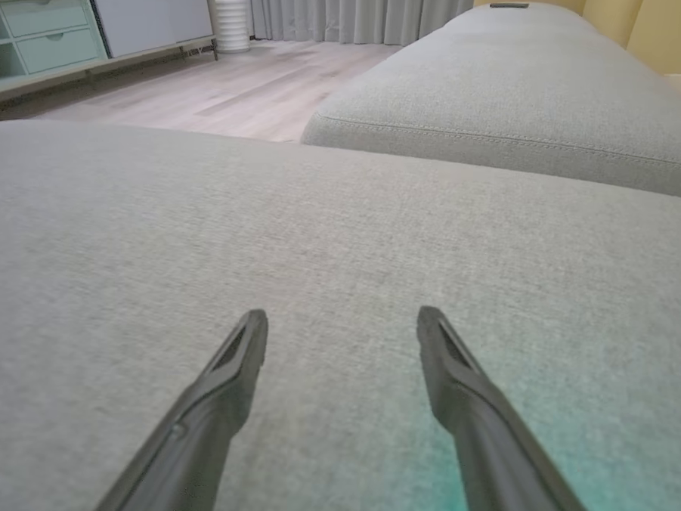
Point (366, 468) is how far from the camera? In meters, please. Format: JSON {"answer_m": 0.091}
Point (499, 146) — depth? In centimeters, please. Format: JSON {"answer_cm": 45.4}
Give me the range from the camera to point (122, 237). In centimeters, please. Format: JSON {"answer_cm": 18.1}
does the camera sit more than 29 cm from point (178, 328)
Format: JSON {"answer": false}
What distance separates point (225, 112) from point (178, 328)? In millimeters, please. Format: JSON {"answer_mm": 1869}
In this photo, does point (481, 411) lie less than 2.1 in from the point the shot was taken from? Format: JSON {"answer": false}
